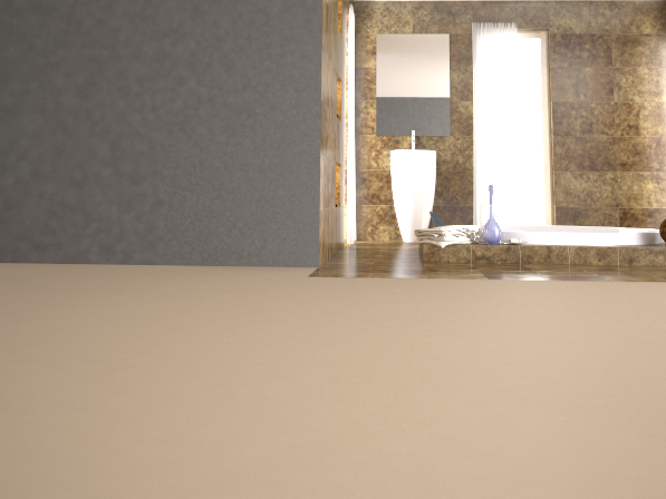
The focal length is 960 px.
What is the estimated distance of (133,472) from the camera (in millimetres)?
1721

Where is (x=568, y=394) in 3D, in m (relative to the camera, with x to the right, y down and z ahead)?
(0.55, 0.32, 2.39)

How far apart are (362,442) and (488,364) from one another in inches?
36.7

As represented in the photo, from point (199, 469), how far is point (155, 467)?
75mm

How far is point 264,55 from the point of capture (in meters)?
6.28

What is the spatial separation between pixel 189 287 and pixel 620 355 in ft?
8.15

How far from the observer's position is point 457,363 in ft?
9.18

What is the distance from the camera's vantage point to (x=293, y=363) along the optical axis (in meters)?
2.78

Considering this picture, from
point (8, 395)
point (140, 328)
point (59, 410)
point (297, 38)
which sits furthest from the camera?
point (297, 38)

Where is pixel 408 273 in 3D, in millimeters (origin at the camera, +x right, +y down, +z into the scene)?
(448, 127, 5908)

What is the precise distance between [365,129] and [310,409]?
801 cm

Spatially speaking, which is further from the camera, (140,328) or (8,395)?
(140,328)

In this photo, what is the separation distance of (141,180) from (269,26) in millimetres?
1310

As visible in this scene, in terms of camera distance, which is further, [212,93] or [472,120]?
[472,120]

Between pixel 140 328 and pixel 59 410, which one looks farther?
pixel 140 328

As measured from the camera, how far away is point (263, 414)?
7.07 ft

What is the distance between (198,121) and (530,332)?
11.4ft

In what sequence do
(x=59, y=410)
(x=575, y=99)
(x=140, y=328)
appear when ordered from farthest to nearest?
(x=575, y=99) → (x=140, y=328) → (x=59, y=410)

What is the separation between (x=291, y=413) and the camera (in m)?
2.16

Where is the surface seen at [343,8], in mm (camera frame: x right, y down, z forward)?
(86, -2101, 8325)

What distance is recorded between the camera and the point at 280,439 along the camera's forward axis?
1.95 metres

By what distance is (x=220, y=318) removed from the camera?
3748 millimetres

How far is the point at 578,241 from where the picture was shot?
22.8ft
